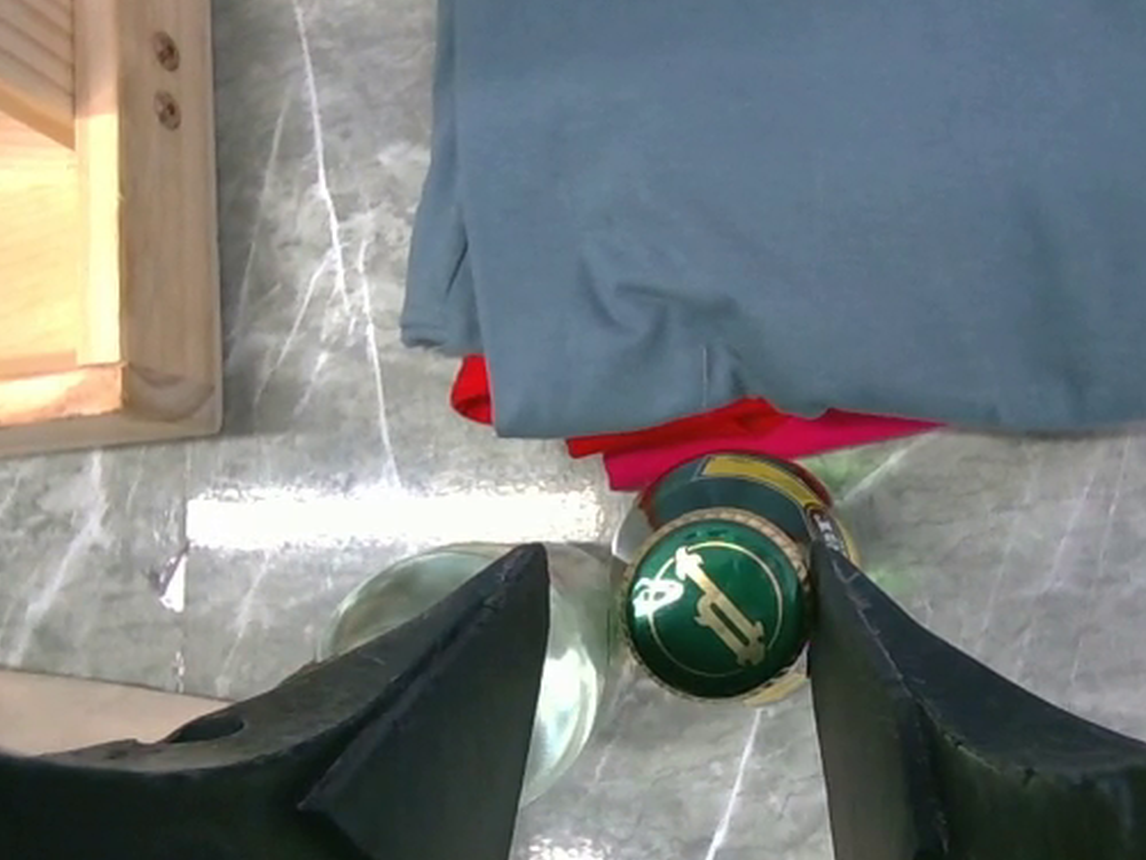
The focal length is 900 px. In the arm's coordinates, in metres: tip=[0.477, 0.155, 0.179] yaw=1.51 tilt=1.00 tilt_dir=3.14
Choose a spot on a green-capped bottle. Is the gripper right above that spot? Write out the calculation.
Green-capped bottle: pixel (716, 537)
Spot straight below the gripper: (672, 569)
Offset right in the picture ≈ 0.009 m
Offset up in the picture ≈ 0.005 m
Picture right, in the arm's axes = (cos(yaw), sin(yaw)) = (cos(1.51), sin(1.51)) = (0.061, 0.998)
Picture up, in the arm's axes = (-sin(yaw), cos(yaw)) = (-0.998, 0.061)
Move = offset right × picture right + offset up × picture up = 0.009 × (0.061, 0.998) + 0.005 × (-0.998, 0.061) = (-0.004, 0.009) m
Goal = tip + move = (0.477, 0.155) + (-0.004, 0.009) = (0.473, 0.164) m
Length of the move = √((-0.004)² + 0.009²) = 0.010 m
Lined up (within 0.02 m)? 0.010 < 0.02, so yes
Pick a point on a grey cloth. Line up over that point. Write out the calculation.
Grey cloth: pixel (966, 170)
Spot straight below the gripper: (672, 569)
Offset right in the picture ≈ 0.072 m
Offset up in the picture ≈ 0.118 m
Picture right, in the arm's axes = (cos(yaw), sin(yaw)) = (cos(1.51), sin(1.51)) = (0.061, 0.998)
Picture up, in the arm's axes = (-sin(yaw), cos(yaw)) = (-0.998, 0.061)
Move = offset right × picture right + offset up × picture up = 0.072 × (0.061, 0.998) + 0.118 × (-0.998, 0.061) = (-0.113, 0.079) m
Goal = tip + move = (0.477, 0.155) + (-0.113, 0.079) = (0.364, 0.234) m
Length of the move = √((-0.113)² + 0.079²) = 0.138 m
Lined up already (within 0.02 m)? 0.138 ≥ 0.02, so no
